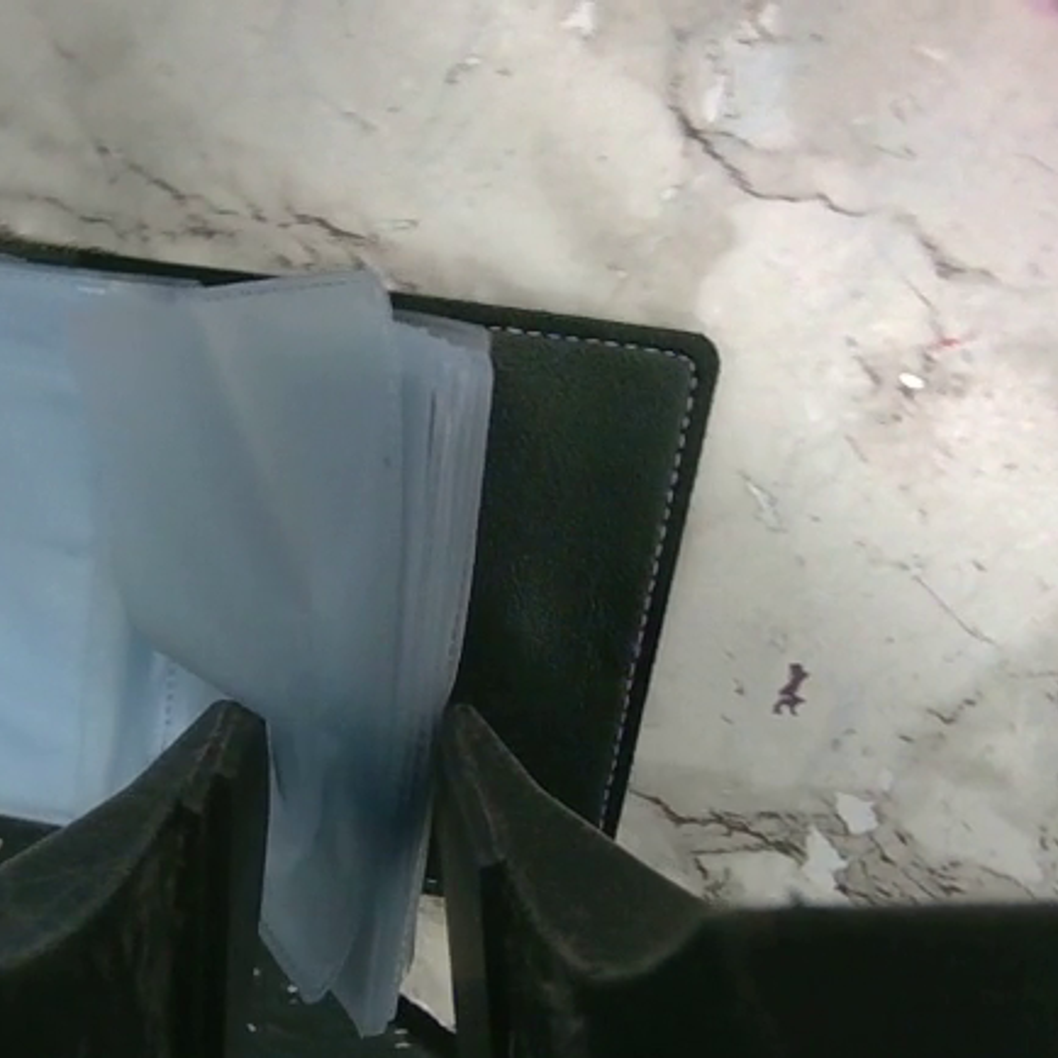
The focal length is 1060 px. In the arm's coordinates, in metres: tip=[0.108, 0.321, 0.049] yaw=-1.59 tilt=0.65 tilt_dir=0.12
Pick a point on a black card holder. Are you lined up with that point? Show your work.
Black card holder: pixel (605, 383)
Going straight down, the gripper lands at: (353, 715)
Gap right in the image ≈ 0.037 m
Gap up in the image ≈ 0.046 m
Image right, in the arm's axes = (cos(yaw), sin(yaw)) = (cos(-1.59), sin(-1.59)) = (-0.019, -1.000)
Image up, in the arm's axes = (-sin(yaw), cos(yaw)) = (1.000, -0.019)
Move = gap right · image right + gap up · image up = 0.037 · (-0.019, -1.000) + 0.046 · (1.000, -0.019) = (0.045, -0.038) m
Goal = tip + move = (0.108, 0.321) + (0.045, -0.038) = (0.153, 0.283) m
Distance to move = √(0.045² + (-0.038)²) = 0.059 m
Lined up (within 0.02 m)? 0.059 ≥ 0.02, so no
